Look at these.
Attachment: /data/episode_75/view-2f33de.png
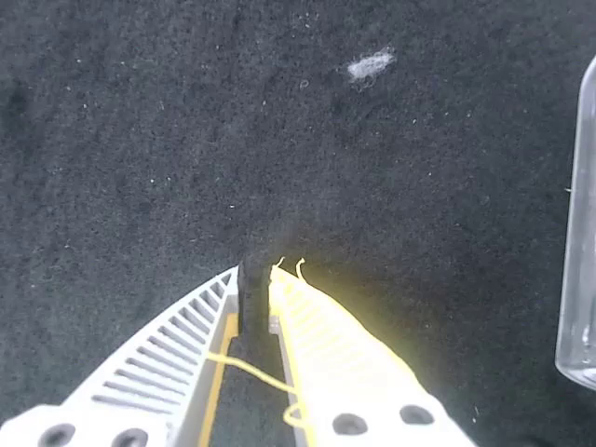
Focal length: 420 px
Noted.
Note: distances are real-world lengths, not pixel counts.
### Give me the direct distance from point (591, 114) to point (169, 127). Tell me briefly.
About 14.7 centimetres apart.

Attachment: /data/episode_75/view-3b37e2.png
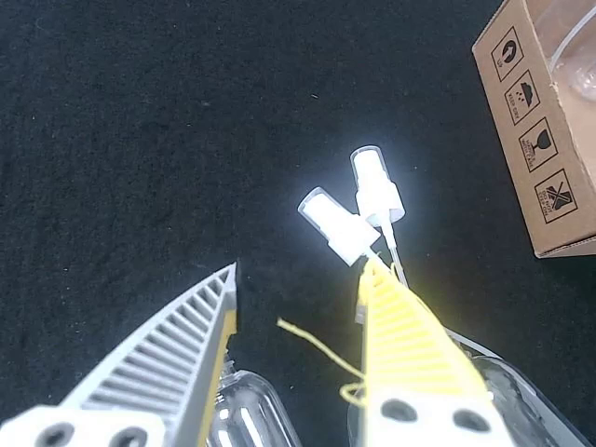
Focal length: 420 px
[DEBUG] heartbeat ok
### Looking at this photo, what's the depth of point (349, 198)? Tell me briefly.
Looks like 24.3 centimetres.

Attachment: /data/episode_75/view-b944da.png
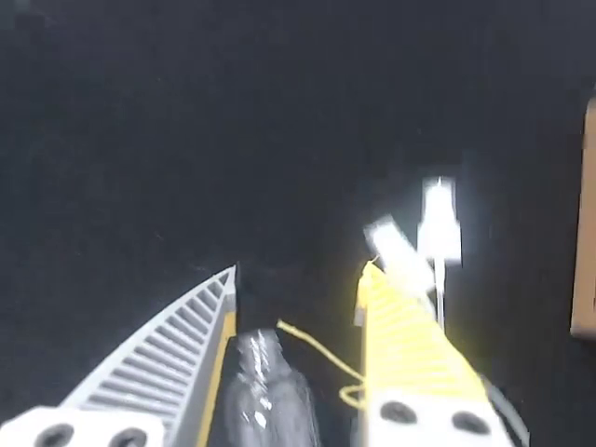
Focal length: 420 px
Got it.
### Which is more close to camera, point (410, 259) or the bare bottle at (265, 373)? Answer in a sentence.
The bare bottle at (265, 373) is nearer.

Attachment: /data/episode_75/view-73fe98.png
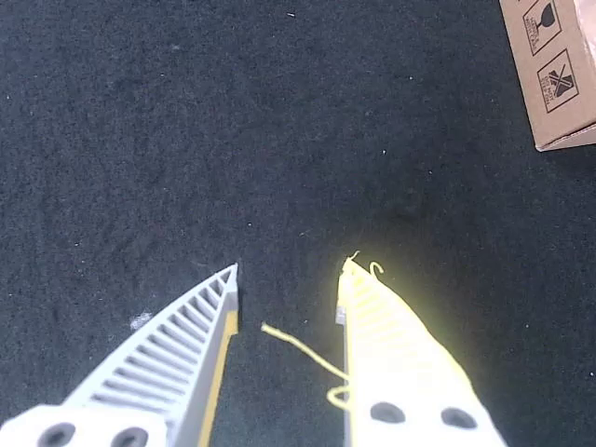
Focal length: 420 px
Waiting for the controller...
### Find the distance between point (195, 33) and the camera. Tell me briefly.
Depth: 23.7 centimetres.

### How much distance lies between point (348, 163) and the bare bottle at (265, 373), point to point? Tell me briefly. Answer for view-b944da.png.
~11.8 centimetres

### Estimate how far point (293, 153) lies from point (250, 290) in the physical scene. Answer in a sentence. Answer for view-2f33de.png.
I'd say 4.8 centimetres.

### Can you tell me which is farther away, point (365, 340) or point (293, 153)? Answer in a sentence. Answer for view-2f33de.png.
Point (293, 153) is the farther one.

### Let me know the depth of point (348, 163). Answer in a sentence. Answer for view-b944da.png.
That's 23.5 centimetres.

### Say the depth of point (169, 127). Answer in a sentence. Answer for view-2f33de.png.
Point (169, 127) sits about 15.3 centimetres away.

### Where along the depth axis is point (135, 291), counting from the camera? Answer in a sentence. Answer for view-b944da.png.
It's about 20.9 centimetres away.

